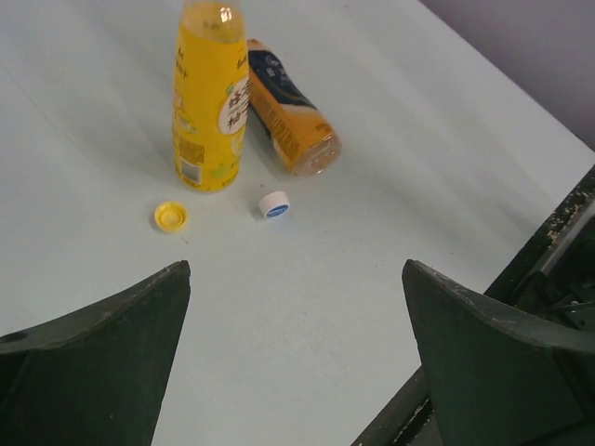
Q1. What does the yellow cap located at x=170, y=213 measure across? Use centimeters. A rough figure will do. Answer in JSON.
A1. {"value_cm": 3}

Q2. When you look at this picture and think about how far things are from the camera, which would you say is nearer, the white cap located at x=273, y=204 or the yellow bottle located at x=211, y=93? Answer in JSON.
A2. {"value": "yellow bottle"}

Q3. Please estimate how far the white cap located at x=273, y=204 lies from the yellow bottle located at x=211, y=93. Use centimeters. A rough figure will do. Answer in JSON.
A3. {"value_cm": 13}

